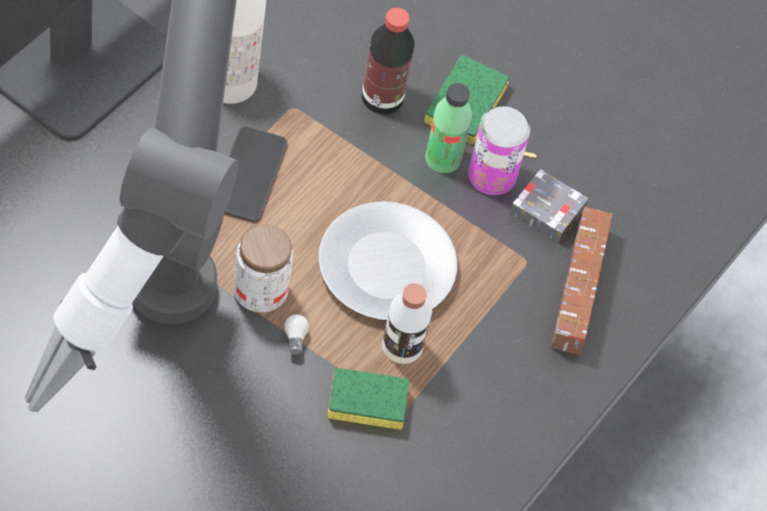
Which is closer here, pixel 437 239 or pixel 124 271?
pixel 124 271

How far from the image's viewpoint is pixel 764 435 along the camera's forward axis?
384.3 centimetres

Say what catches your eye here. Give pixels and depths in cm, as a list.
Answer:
- bottle (449, 130): 311.9 cm
- sponge (368, 398): 297.8 cm

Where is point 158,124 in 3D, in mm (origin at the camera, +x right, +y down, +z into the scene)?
(-230, -134, 2429)

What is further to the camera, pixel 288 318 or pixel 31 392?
pixel 288 318

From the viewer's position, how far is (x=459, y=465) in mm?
2971

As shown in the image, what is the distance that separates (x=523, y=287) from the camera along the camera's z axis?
3121mm

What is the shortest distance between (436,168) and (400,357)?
0.305 meters

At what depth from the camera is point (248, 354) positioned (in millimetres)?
3021

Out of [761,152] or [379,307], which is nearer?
[379,307]

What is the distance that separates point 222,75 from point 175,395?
0.642 m

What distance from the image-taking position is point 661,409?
384.8 cm

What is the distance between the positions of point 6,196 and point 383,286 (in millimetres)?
506

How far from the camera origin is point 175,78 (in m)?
2.437

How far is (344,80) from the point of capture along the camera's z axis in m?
3.267

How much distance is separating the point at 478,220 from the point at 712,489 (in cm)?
84.1

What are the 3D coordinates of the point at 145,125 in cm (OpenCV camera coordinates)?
(-31.9, -17.4, 319.0)

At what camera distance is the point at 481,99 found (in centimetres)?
324.4
